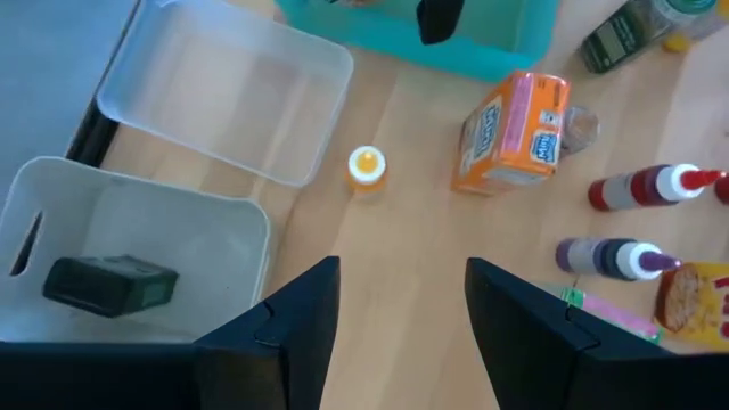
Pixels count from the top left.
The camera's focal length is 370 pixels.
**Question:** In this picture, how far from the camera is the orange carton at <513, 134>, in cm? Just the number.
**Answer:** 25

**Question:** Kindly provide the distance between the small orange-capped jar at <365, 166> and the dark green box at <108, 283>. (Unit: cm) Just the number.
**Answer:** 21

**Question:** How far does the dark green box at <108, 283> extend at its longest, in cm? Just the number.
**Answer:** 9

